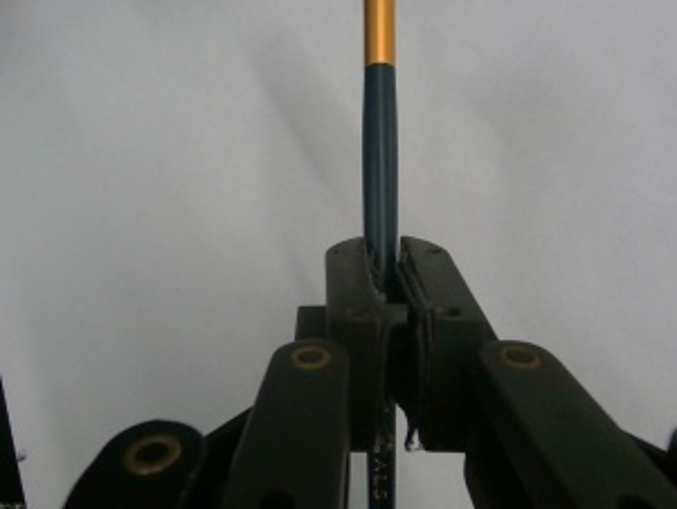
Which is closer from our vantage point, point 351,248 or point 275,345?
point 351,248

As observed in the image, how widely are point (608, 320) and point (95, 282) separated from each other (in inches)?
7.41

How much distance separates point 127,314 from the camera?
0.598ft

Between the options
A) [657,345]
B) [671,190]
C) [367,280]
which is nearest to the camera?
[367,280]

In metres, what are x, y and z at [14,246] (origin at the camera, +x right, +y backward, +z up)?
(-0.131, -0.196, 0.003)

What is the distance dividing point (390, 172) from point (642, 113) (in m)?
0.158

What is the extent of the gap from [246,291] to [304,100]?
0.087 meters

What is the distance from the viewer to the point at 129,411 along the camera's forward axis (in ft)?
0.558

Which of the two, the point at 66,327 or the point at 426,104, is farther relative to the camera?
the point at 426,104

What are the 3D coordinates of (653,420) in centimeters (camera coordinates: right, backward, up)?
(10.1, -15.6, -5.3)

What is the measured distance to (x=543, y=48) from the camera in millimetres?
211

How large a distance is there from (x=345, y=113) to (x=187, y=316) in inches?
4.11

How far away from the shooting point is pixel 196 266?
0.613ft

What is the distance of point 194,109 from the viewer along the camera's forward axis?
21.3 cm

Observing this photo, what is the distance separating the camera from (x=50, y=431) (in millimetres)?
170

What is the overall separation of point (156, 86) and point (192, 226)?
73 mm

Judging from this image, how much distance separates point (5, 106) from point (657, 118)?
11.07 inches

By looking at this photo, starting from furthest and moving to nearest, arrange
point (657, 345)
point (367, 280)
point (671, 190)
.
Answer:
point (671, 190) → point (657, 345) → point (367, 280)

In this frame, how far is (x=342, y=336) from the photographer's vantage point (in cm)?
7.3

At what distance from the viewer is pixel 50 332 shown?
182 mm

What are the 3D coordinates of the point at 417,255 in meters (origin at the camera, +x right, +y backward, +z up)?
(0.015, -0.092, 0.000)

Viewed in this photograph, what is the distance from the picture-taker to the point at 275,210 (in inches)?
7.58

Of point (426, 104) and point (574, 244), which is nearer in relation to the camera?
point (574, 244)
